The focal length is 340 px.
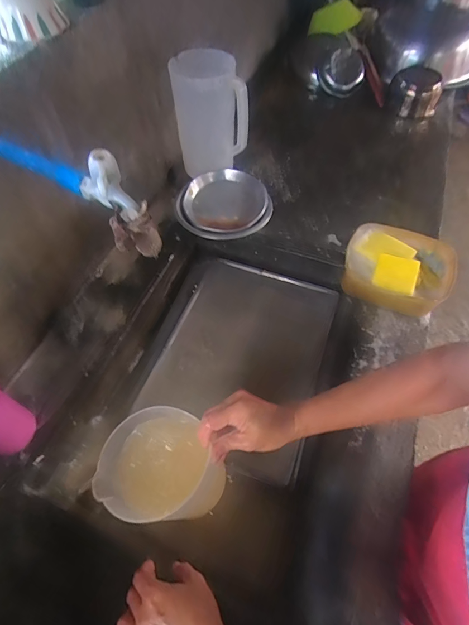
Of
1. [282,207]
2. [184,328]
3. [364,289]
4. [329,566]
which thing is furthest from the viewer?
[282,207]

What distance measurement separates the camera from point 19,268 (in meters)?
0.58

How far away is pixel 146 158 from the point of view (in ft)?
2.63

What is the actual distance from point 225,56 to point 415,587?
1.07 metres

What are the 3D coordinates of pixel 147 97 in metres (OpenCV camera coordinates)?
(-0.191, -0.473, 0.744)

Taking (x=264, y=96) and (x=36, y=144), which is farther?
(x=264, y=96)

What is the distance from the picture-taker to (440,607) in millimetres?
419

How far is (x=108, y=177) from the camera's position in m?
0.35

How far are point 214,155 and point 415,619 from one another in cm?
100.1

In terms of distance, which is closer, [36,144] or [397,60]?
[36,144]

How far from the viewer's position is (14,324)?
59.4 centimetres

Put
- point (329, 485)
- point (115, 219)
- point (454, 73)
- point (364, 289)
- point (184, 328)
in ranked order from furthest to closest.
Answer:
point (454, 73) → point (184, 328) → point (364, 289) → point (329, 485) → point (115, 219)

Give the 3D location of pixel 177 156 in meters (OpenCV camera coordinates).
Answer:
(-0.152, -0.415, 0.900)

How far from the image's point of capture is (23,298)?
0.60 m

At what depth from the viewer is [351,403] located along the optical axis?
1.300ft

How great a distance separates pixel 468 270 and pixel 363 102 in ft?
3.23

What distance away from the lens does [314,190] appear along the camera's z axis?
2.944 ft

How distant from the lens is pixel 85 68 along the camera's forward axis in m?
0.57

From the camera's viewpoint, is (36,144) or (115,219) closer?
(115,219)

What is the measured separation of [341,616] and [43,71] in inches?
34.07

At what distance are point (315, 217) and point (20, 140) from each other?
61.4cm

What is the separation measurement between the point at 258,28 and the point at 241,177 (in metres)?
0.71

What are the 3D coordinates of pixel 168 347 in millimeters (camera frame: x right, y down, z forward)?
(-143, 76, 733)
